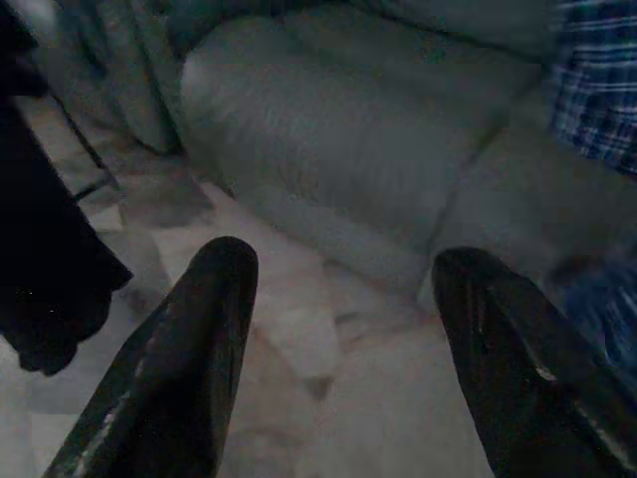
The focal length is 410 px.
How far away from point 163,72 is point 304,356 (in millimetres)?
640

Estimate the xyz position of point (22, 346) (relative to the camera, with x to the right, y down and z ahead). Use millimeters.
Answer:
(-397, 144, 534)

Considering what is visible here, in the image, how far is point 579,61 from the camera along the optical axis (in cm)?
29.5

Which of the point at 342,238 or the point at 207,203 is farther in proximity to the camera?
the point at 207,203

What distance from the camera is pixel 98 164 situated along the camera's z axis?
1.04m

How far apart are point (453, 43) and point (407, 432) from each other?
2.464ft

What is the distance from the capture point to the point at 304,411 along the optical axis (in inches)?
28.55

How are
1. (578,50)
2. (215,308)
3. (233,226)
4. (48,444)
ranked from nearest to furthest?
1. (215,308)
2. (578,50)
3. (48,444)
4. (233,226)

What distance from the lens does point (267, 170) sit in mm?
700

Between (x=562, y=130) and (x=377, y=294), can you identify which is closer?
(x=562, y=130)

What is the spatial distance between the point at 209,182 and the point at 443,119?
717mm

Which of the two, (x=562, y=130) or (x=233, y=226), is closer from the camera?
(x=562, y=130)

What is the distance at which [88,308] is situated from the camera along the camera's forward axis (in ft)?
2.24

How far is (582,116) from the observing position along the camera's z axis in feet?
1.02

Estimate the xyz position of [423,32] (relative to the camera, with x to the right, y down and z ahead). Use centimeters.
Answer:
(21.3, -42.6, 82.8)

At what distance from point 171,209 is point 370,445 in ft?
2.38

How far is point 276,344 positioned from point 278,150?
1.273 feet

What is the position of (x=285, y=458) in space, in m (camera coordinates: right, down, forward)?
(-0.059, 0.370, 0.674)

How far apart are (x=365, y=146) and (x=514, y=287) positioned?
518 millimetres

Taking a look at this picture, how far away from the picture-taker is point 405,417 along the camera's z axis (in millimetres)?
710

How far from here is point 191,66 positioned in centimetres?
71.5

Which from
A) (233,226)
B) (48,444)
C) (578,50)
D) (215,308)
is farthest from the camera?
(233,226)

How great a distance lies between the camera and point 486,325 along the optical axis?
2.87 inches
